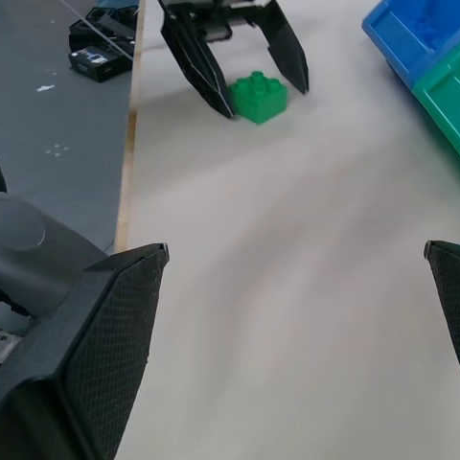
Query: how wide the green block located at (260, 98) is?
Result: 0.038 metres.
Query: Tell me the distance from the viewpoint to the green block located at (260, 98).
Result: 0.266 metres.
